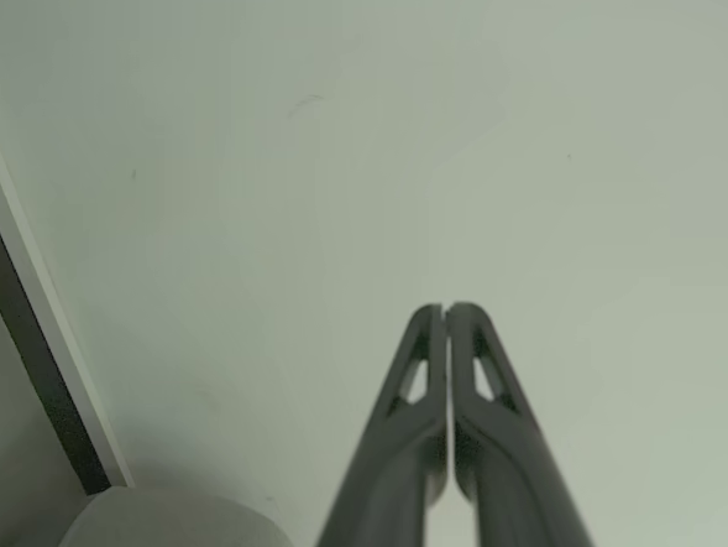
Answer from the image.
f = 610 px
How far is the spot at <313, 26> from where the picture was taken (centimeters)? No need to be exact. -> ~51 cm
Now determine: the spot at <116, 128> or the spot at <466, 14>, which is farther from the camera? -> the spot at <116, 128>
Is the separation between the spot at <94, 223> and the camera under 30 cm? Yes or no? -> no
Depth-wise, which is further back, the spot at <637, 340> or the spot at <125, 60>? -> the spot at <637, 340>
Say whether the spot at <519, 31> is located less than 100 cm from the camera that shot this. Yes or no? -> yes
